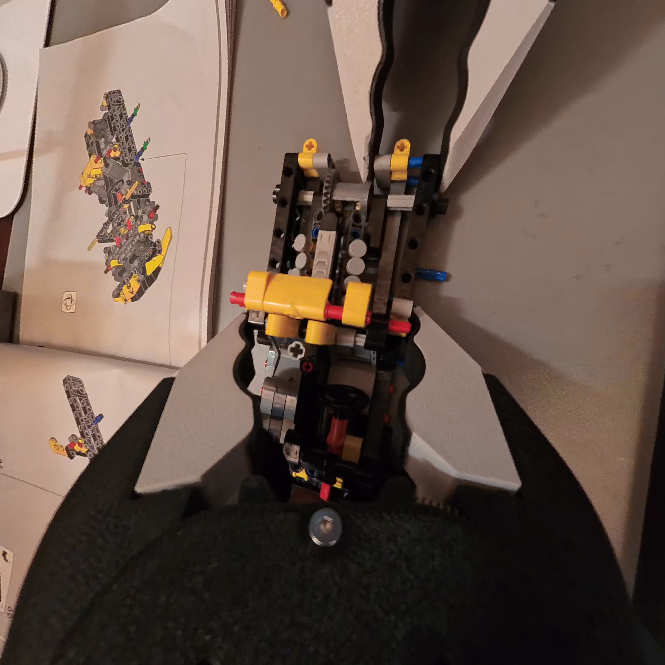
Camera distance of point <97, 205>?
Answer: 21.8 centimetres
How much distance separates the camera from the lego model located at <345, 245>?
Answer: 13.1 centimetres
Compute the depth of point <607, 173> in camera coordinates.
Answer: 13.0 centimetres
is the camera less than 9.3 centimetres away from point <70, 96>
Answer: No
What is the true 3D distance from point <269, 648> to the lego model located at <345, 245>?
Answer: 12.6 centimetres
